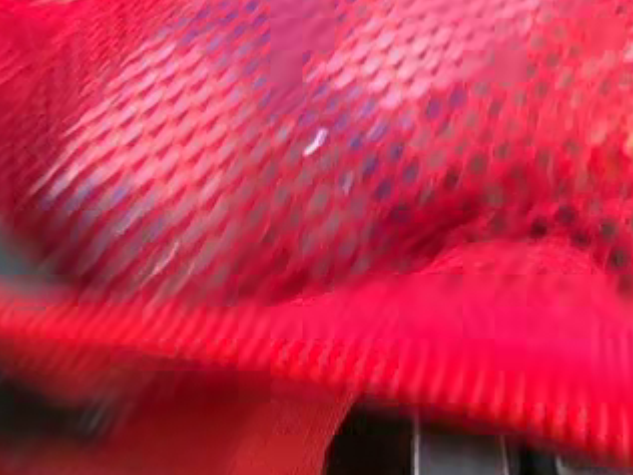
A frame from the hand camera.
> Farther one, the point at 71,157 or the point at 17,63?
point at 17,63
> Farther one, the point at 83,77 or the point at 259,231?
point at 83,77
> Farther one, the point at 583,427 or the point at 549,1?
point at 549,1
> Looking at this photo, what's the depth of the point at 217,201 in mm? No need to be exact. Just the number.
106
> Straight-line distance, the point at 583,427 to the point at 83,77 in mm? No need to be exact. Just the number.
101
